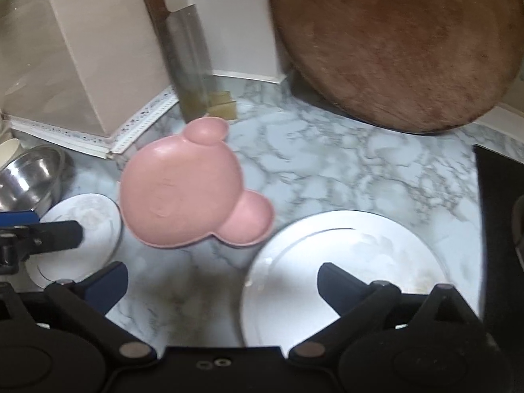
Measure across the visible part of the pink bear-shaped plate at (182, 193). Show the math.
Real span ~ 14.9 cm
Edges: (132, 232), (242, 172)
Span in the image = sqrt((242 - 132)**2 + (232 - 172)**2) = 125 px
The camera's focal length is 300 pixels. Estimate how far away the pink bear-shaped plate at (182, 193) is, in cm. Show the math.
Distance from the camera = focal length * real span / span in the image = 300 * 14.9 / 125 = 35.8 cm
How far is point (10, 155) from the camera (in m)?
0.502
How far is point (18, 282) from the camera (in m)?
0.327
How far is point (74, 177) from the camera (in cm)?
45.8
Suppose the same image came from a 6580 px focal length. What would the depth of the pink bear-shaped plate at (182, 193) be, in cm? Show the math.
Distance from the camera = focal length * real span / span in the image = 6580 * 14.9 / 125 = 784.3 cm
